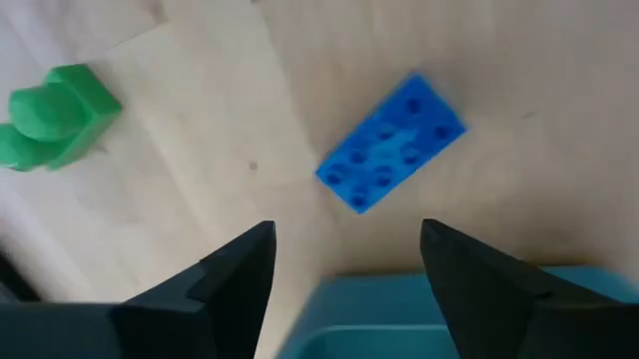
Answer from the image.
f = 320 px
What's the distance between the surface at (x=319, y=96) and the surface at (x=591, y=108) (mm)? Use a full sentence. As the crow flies, the surface at (x=319, y=96) to the surface at (x=591, y=108) is 117 millimetres.
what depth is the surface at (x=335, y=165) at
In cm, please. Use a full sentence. Measured from the camera, the surface at (x=335, y=165) is 14.9 centimetres away.
